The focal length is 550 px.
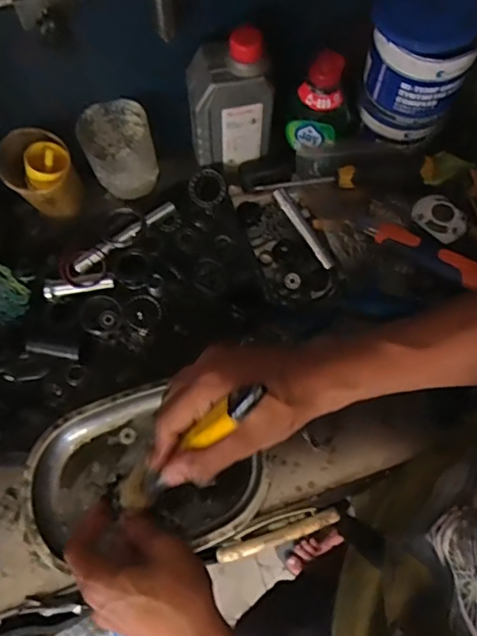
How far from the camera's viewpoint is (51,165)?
1.776 feet

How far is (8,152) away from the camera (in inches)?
21.48

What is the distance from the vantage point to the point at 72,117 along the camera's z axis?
1.923 ft

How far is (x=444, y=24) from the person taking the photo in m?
0.494

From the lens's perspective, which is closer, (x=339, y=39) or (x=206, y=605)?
(x=206, y=605)

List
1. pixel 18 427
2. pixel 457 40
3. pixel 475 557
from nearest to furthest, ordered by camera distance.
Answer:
pixel 475 557, pixel 457 40, pixel 18 427

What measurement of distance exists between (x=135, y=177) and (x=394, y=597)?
0.477 metres

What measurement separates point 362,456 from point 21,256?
396 millimetres

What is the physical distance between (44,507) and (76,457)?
0.168 feet

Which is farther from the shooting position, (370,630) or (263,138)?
(263,138)

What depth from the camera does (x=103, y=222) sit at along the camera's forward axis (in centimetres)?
59.5

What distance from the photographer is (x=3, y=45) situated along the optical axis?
0.513m

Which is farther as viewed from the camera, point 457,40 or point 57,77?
point 57,77

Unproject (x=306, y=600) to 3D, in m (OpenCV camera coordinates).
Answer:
(0.099, 0.409, 0.793)

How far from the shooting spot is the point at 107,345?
22.85 inches

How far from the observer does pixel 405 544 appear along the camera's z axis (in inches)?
15.74

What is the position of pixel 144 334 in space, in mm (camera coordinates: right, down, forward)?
(-97, 17, 581)

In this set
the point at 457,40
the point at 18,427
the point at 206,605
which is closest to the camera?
the point at 206,605

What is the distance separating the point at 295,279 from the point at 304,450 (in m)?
0.177

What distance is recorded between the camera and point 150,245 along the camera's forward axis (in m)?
0.604

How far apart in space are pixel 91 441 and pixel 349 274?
317mm

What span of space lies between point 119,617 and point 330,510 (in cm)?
29.7

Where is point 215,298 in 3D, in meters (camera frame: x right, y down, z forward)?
(-0.024, -0.021, 0.587)
